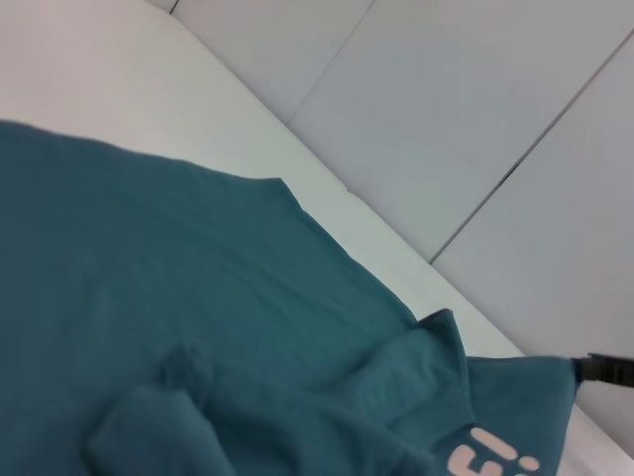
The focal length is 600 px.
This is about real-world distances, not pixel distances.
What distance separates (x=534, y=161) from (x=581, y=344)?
0.924 feet

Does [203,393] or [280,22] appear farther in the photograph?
[280,22]

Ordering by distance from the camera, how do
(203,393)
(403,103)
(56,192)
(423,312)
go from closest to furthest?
(203,393) → (56,192) → (423,312) → (403,103)

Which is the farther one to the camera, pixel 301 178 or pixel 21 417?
pixel 301 178

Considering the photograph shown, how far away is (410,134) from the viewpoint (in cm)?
103.3

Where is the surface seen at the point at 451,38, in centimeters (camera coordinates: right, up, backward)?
(23.2, 33.7, -100.3)

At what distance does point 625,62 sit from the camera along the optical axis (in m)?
0.87

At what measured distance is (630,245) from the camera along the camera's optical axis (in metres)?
0.86

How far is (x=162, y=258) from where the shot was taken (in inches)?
17.17

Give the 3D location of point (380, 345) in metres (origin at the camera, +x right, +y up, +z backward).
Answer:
(0.064, -0.095, -0.553)

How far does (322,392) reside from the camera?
0.43 m

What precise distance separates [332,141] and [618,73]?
18.47 inches

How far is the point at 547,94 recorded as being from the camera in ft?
3.03

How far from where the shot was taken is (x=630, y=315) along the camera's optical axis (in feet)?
2.82

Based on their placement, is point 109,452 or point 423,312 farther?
point 423,312

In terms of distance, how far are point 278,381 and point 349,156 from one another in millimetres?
737

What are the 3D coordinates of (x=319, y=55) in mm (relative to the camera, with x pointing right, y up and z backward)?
(17, 350, -1132)

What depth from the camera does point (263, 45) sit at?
119.6 centimetres

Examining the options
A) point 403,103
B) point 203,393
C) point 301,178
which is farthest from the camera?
point 403,103

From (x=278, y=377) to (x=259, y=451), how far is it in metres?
0.07

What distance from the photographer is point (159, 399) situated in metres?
0.31

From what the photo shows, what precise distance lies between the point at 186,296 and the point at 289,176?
47.7cm

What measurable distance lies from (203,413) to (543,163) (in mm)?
750
